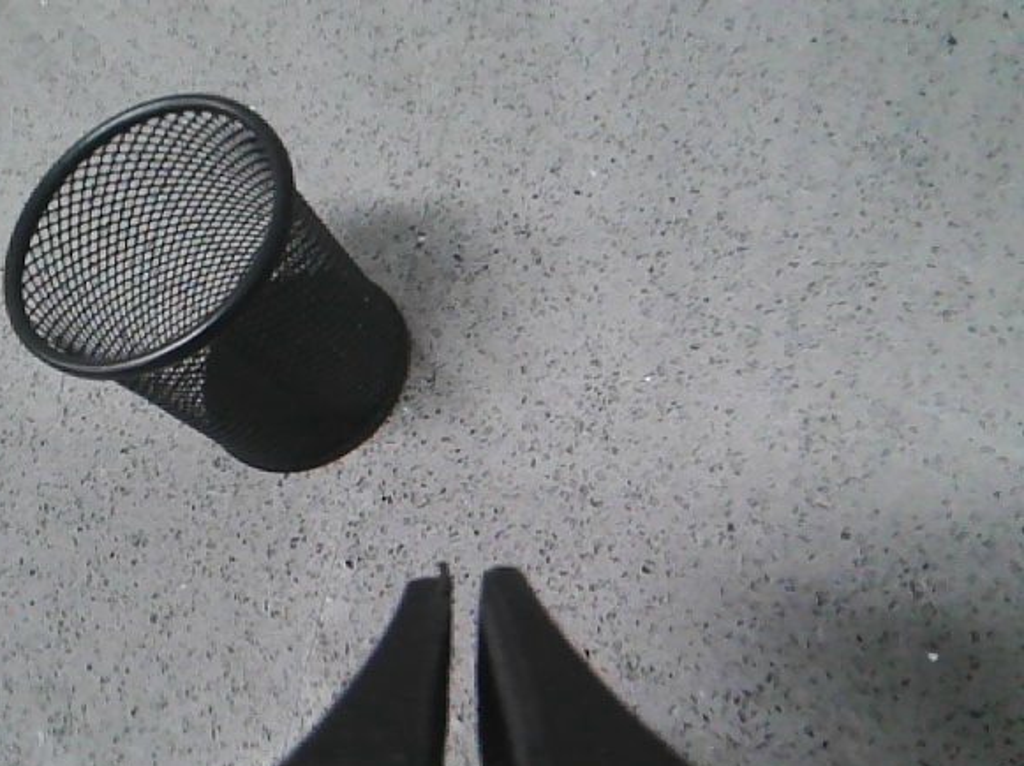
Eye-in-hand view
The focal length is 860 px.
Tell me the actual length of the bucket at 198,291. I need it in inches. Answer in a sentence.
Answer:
I'd put the bucket at 198,291 at 5 inches.
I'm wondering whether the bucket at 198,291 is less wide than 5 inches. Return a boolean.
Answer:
true
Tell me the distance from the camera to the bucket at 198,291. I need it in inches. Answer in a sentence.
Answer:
The camera is 12 inches from the bucket at 198,291.
